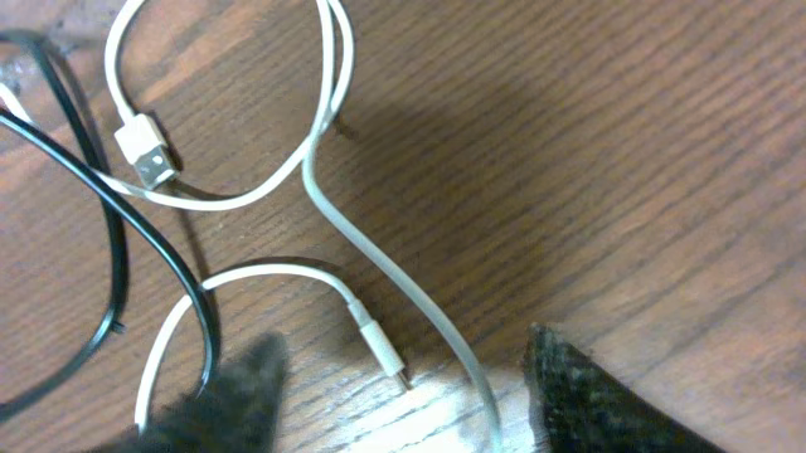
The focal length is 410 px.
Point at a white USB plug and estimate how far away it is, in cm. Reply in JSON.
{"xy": [141, 140], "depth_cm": 14.8}
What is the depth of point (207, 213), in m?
0.144
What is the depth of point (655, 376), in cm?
11.5
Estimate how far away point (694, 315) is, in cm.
11.4
